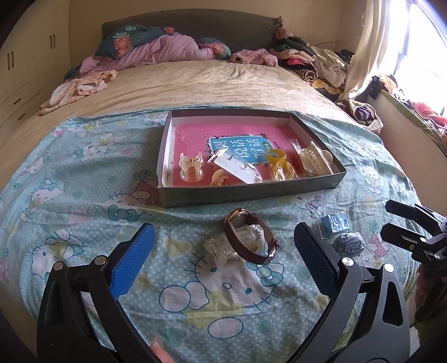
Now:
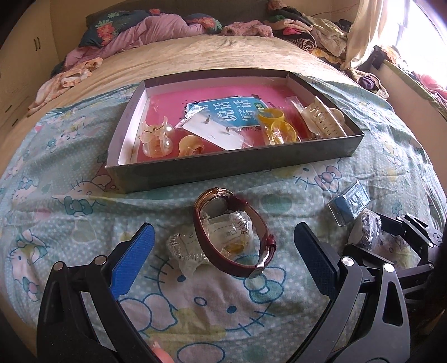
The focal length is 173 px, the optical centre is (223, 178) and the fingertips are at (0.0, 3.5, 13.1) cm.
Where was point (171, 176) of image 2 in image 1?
[206, 198]
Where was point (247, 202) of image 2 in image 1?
[259, 218]
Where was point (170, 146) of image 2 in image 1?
[202, 175]
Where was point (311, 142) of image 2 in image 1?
[305, 179]
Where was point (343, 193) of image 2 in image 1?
[326, 215]
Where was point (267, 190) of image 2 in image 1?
[272, 211]
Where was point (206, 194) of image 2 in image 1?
[234, 212]
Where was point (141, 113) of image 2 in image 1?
[170, 141]
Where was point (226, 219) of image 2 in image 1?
[245, 229]
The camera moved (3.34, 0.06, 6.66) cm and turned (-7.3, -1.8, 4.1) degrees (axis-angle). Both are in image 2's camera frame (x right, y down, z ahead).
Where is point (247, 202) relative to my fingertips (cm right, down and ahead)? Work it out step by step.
Same point in image 1: (259, 218)
Lens distortion: too large to triangulate
Estimated depth ~ 14.6 cm
Right of the camera = (x - centre x) * depth / focal length = (247 - 223) * 14.6 / 173 = 2.0 cm
Down from the camera = (y - centre y) * depth / focal length = (202 - 178) * 14.6 / 173 = 2.0 cm
From the fingertips = (right, down, depth) - fingertips = (2.0, 2.0, 14.6) - (0.0, 3.5, 13.1) = (2.0, -1.5, 1.5) cm
Between the fingers? no
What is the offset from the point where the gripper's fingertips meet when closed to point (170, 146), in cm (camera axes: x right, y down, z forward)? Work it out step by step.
Same point in image 1: (202, 175)
Lens distortion: too large to triangulate
Estimated depth ~ 17.4 cm
Right of the camera ~ -5.6 cm
Down from the camera ~ -3.4 cm
From the fingertips = (right, down, depth) - fingertips = (-5.6, -3.4, 17.4) - (0.0, 3.5, 13.1) = (-5.6, -6.9, 4.3) cm
Between the fingers? no
